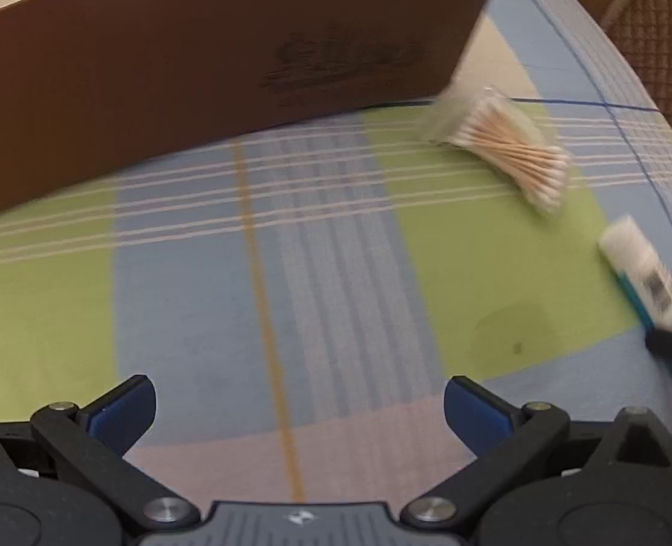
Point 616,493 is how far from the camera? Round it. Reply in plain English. Looks like 6 centimetres.
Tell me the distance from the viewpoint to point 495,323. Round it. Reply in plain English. It's roughly 22 centimetres from the lens.
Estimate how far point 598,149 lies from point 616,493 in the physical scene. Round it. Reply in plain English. My estimate is 30 centimetres.
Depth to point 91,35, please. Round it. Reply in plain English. 14 centimetres from the camera.
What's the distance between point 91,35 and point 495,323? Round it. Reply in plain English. roughly 22 centimetres
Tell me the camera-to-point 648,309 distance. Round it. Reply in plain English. Roughly 22 centimetres from the viewpoint.
